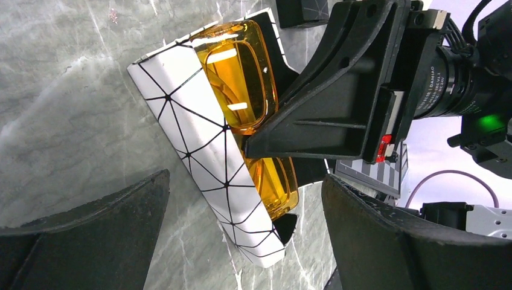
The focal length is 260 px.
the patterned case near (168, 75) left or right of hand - left
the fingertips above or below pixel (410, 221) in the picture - above
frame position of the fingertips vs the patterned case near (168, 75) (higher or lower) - lower
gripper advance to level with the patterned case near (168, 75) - 3.1 cm
